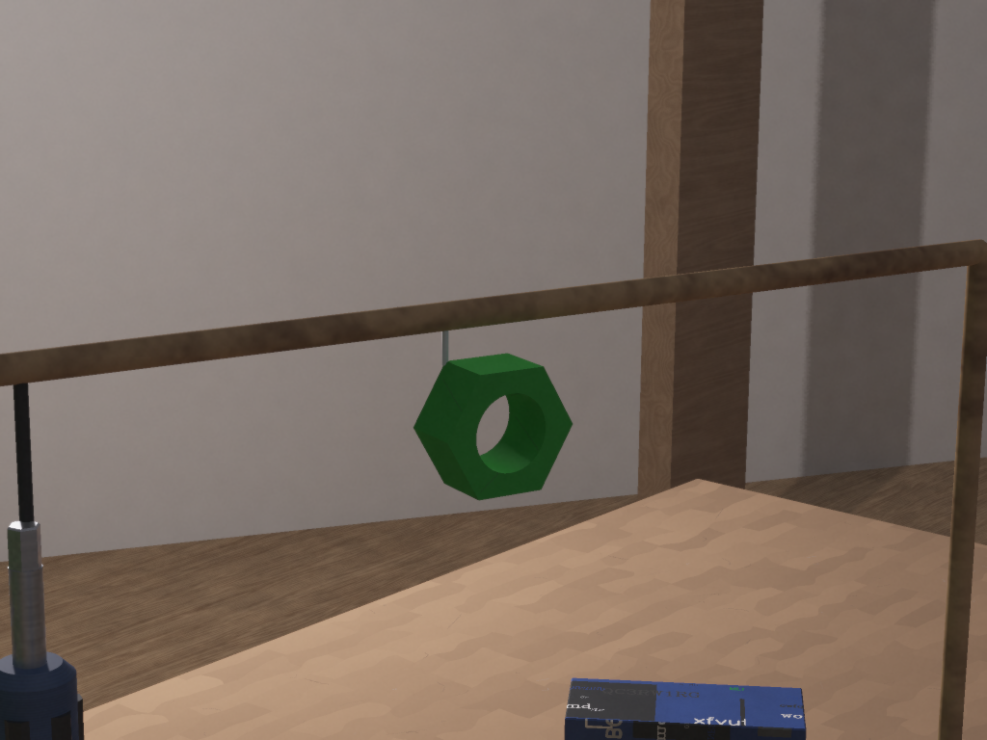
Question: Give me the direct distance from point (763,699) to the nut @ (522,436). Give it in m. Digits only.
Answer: 0.69

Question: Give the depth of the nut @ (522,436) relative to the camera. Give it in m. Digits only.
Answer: 0.55

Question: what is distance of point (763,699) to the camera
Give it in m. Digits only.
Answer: 1.21

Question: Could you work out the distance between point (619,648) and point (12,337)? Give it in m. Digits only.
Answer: 2.19

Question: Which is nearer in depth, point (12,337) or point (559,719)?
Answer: point (559,719)

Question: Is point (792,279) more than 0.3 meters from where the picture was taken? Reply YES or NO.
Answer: YES

